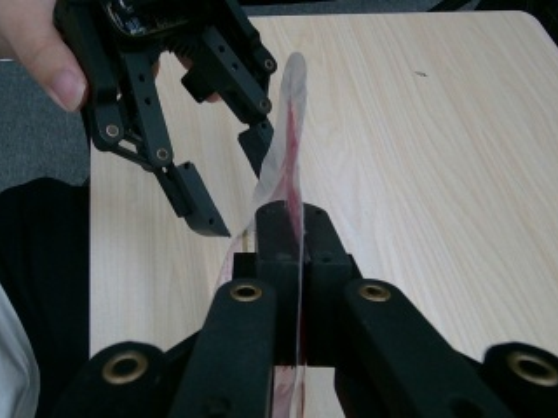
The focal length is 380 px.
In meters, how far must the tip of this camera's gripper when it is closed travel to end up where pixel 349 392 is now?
0.051

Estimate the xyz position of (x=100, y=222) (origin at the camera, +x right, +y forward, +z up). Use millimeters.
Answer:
(-157, 322, -11)

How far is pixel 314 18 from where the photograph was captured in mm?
482

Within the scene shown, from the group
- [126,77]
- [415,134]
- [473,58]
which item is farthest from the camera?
[473,58]

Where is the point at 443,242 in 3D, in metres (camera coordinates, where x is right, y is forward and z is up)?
(0.155, 0.367, -0.032)

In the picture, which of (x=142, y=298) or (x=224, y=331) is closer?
(x=224, y=331)

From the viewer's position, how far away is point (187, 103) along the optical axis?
0.392 meters

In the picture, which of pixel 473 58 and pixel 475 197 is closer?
pixel 475 197

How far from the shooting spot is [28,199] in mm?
408

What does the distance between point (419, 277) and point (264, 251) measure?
29.9 cm

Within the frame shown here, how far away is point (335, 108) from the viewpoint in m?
0.420

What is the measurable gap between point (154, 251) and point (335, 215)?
16.8 cm

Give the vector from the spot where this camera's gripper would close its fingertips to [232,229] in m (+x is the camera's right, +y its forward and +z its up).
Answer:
(-0.044, 0.225, -0.011)

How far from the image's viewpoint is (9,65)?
1.114 m

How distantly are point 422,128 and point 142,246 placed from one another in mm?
320

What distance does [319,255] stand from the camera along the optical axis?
0.082 meters

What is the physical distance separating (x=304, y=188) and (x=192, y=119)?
13.5 centimetres

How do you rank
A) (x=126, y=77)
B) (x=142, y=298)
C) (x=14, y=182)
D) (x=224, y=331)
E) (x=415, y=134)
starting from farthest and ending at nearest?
(x=14, y=182) > (x=415, y=134) > (x=142, y=298) > (x=126, y=77) > (x=224, y=331)

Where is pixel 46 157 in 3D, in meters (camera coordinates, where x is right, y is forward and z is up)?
(-0.646, 1.008, 0.143)

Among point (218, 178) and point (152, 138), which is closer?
point (152, 138)

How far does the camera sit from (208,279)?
0.315 metres

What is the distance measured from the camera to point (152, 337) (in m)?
0.289

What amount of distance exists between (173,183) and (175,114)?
237mm

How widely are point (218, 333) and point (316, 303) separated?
26 mm

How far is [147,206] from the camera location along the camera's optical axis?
0.335 m

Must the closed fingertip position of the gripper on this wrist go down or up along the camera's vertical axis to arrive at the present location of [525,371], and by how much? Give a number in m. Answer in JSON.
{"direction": "down", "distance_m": 0.017}

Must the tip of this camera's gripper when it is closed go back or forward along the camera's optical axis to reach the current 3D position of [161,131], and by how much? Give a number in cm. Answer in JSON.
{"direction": "forward", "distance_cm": 5.0}
